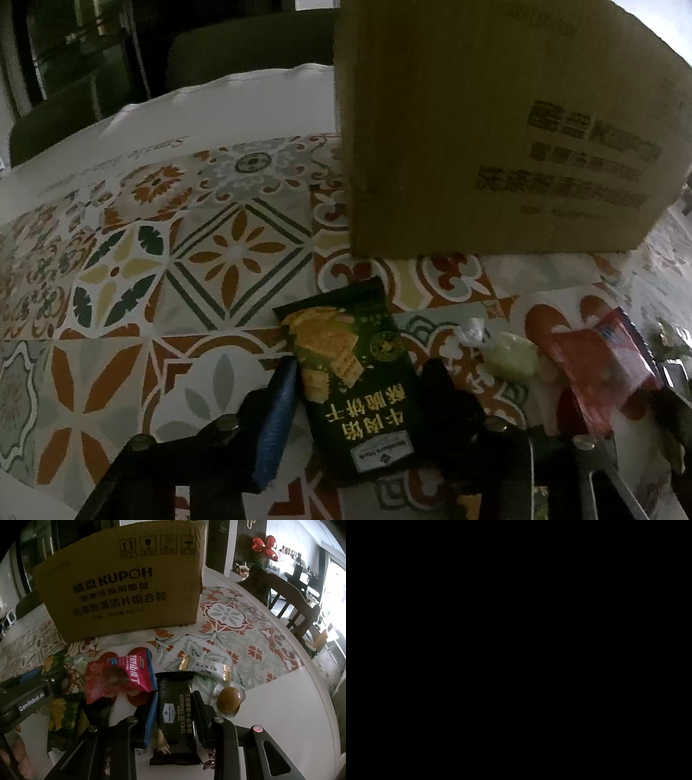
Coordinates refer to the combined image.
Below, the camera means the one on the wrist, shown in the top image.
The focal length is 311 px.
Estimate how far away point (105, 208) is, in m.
0.198
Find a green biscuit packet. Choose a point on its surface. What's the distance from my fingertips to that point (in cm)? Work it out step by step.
Where the fingertips would meet: pixel (360, 367), depth ≈ 13.1 cm
Green biscuit packet: pixel (351, 387), depth ≈ 11.0 cm
Forward = object depth − fingertip depth = 11.0 − 13.1 = -2.1 cm
Right of the fingertips ≈ -0.3 cm
Down from the fingertips ≈ 0.3 cm
Straight-line distance = √(forward² + right² + down²) = √((-2.1)² + (-0.3)² + 0.3²) = 2.1 cm
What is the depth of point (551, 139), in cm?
10.1
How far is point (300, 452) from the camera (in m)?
0.106
